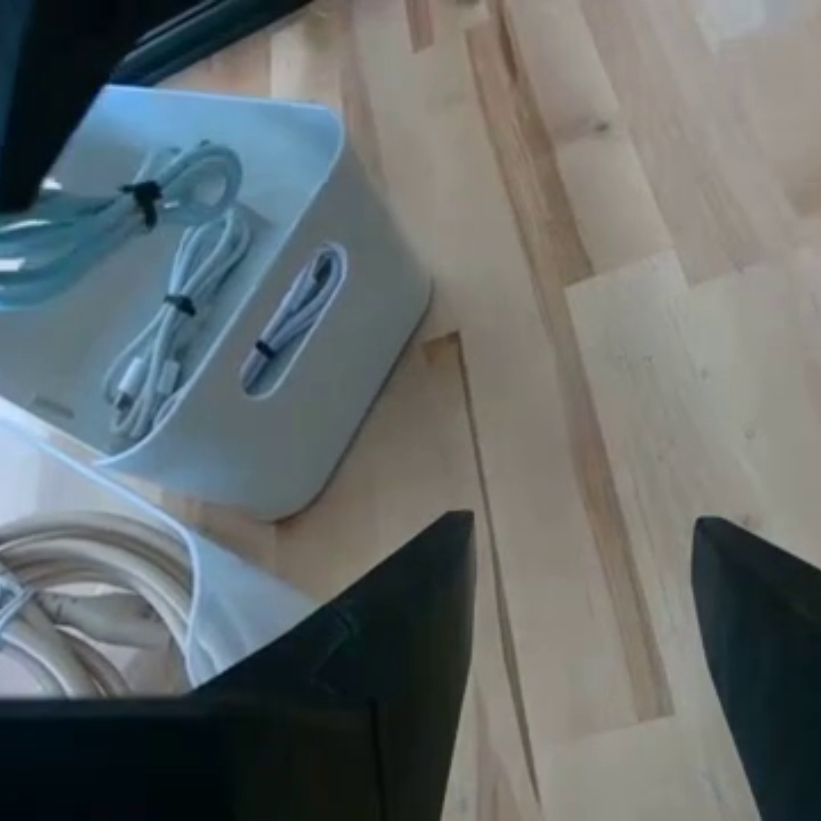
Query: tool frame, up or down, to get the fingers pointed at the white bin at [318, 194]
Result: Up
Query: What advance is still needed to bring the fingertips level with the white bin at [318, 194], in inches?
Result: 5.7 inches
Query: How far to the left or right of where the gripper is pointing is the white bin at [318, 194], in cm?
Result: Left by 7.4 centimetres
